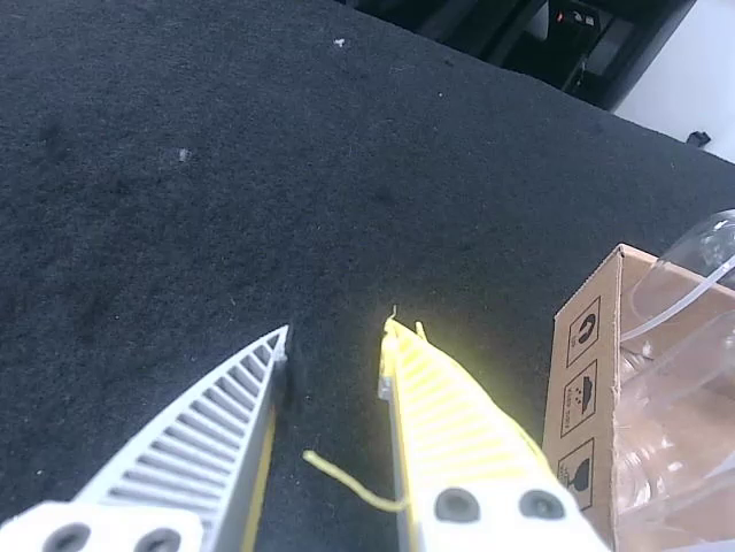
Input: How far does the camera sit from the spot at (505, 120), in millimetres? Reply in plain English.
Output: In camera coordinates, the spot at (505, 120) has a depth of 351 millimetres.
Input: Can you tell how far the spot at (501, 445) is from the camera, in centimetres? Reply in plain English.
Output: Seen from the camera, the spot at (501, 445) lies at a depth of 9.0 centimetres.
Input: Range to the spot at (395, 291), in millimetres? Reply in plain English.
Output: The spot at (395, 291) sits 238 millimetres from the camera.
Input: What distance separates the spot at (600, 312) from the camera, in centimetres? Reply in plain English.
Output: From the lens, the spot at (600, 312) is about 20.6 centimetres away.
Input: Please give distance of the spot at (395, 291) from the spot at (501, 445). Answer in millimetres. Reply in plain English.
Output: From the spot at (395, 291) to the spot at (501, 445) it is 149 millimetres.
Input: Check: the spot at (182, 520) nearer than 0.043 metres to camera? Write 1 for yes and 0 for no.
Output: 0
